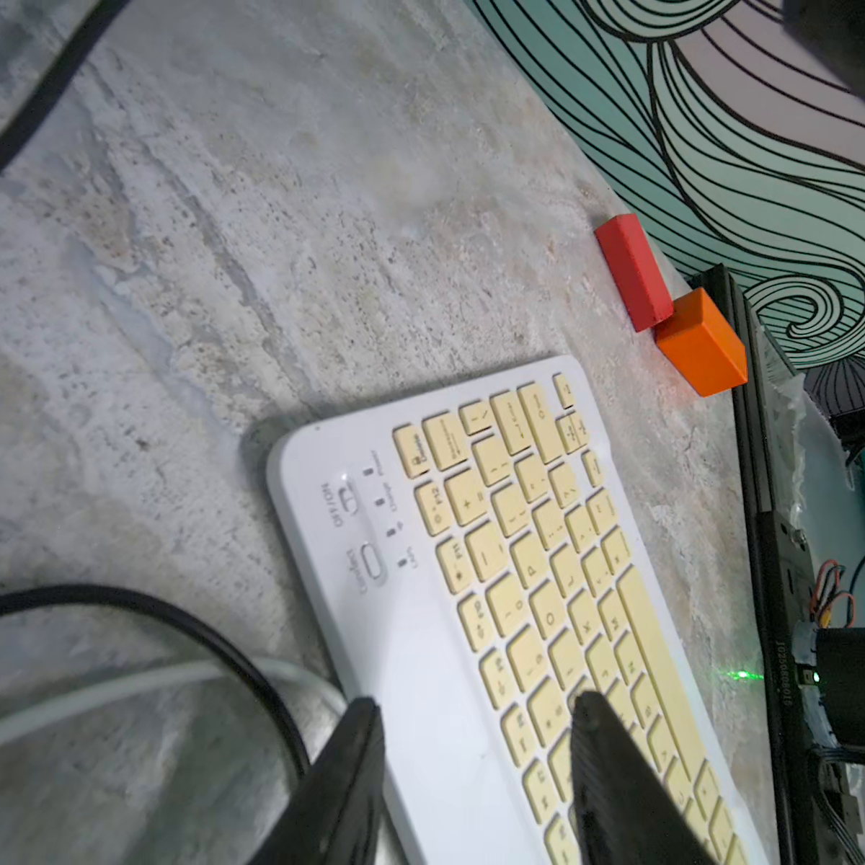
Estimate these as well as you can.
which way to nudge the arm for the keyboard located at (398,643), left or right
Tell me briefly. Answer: Left, no doubt.
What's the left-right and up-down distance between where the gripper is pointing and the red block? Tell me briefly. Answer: Adjust 87mm right and 46mm up.
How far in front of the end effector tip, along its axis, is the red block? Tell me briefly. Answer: 217mm.
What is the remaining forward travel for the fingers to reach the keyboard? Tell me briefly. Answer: Roughly 26mm ahead of the tips.
